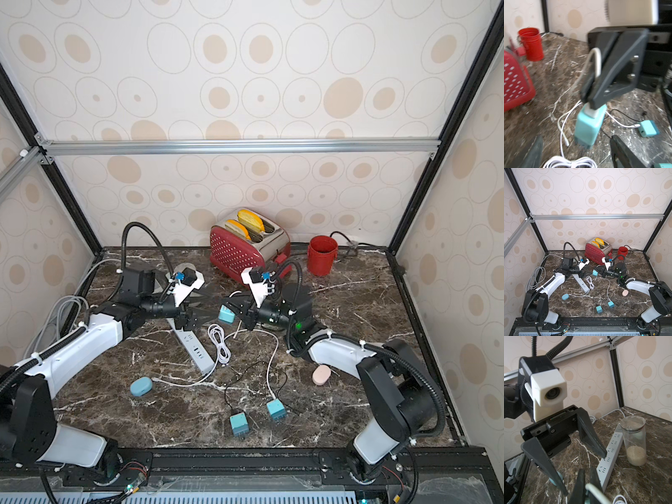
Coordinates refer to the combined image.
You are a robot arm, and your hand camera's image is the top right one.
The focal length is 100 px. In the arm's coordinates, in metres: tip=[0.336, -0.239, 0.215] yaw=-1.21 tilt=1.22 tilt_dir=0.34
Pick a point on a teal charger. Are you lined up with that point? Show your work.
Teal charger: pixel (587, 130)
Where the gripper would land, going straight down: (571, 165)
Error right in the image ≈ 0.012 m
Error up in the image ≈ 0.010 m
Image right, in the arm's axes = (cos(yaw), sin(yaw)) = (cos(-1.21), sin(-1.21)) = (0.353, -0.936)
Image up, in the arm's axes = (-sin(yaw), cos(yaw)) = (0.936, 0.353)
Move = error right * image right + error up * image up = 0.012 * (0.353, -0.936) + 0.010 * (0.936, 0.353) = (0.014, -0.008) m
Target = tip + move = (0.336, -0.239) + (0.014, -0.008) = (0.350, -0.247) m
Distance to move = sqrt(0.014^2 + (-0.008)^2) = 0.016 m
Lined up (within 0.02 m)? 0.016 < 0.02, so yes
